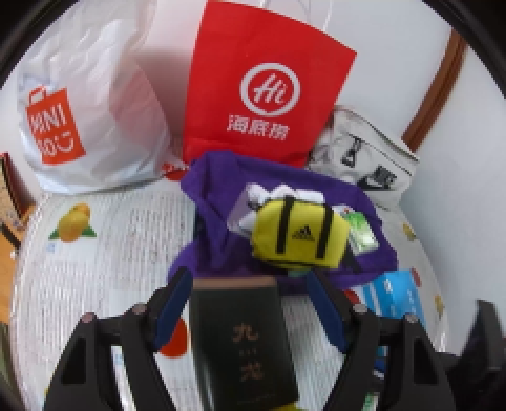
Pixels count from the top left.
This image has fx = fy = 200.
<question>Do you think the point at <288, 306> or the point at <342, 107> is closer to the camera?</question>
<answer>point at <288, 306></answer>
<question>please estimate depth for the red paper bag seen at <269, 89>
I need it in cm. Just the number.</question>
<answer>22.5</answer>
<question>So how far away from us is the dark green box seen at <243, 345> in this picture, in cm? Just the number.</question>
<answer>12.5</answer>
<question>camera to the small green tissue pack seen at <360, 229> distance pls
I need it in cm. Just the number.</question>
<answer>30.4</answer>
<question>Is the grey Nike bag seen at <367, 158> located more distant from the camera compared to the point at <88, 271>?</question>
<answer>yes</answer>
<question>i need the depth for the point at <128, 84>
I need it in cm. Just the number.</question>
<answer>13.6</answer>
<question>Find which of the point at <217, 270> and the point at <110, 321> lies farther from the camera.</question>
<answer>point at <217, 270></answer>
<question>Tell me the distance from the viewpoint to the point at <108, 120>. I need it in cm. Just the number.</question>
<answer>13.7</answer>
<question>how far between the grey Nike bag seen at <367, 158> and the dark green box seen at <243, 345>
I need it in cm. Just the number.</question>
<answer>40.4</answer>
